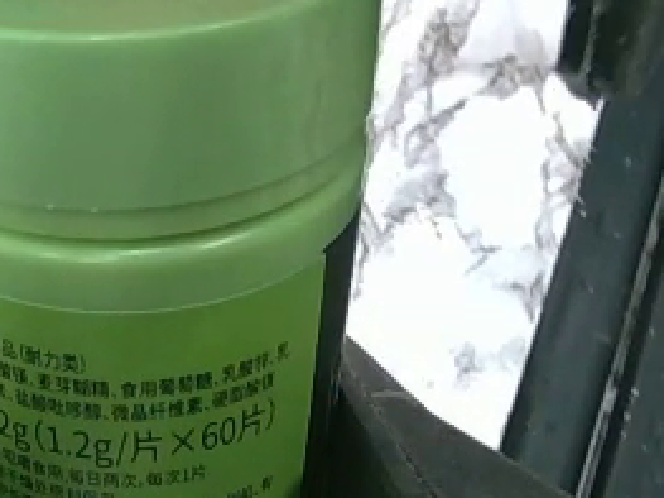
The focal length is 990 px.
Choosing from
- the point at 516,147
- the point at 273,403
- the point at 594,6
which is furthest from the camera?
the point at 516,147

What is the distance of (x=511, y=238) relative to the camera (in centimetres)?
34.9

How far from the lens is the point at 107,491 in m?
0.098

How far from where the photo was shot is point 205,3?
75 mm

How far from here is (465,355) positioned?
1.098 feet

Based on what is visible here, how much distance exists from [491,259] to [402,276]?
0.105 feet

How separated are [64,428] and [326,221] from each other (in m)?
0.032

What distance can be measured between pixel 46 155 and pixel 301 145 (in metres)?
0.021

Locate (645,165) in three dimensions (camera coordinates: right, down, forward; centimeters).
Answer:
(11.1, -3.0, 37.3)

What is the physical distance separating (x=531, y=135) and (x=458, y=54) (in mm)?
39

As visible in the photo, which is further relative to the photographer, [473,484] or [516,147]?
[516,147]

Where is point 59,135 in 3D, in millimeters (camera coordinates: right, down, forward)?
(-21, -9, 74)

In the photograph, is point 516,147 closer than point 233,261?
No

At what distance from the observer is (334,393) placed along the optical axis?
0.117 m

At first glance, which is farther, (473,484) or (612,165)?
(612,165)

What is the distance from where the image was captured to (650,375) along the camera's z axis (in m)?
0.352

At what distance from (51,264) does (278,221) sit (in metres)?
0.020

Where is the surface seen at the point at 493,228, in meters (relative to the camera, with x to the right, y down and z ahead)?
(0.054, -0.007, 0.348)

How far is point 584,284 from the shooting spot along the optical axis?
0.355m

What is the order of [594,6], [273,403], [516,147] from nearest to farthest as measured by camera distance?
[594,6] → [273,403] → [516,147]

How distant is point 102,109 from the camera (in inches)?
2.87

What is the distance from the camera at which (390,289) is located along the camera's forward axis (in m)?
0.334

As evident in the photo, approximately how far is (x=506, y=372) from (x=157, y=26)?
27.9cm
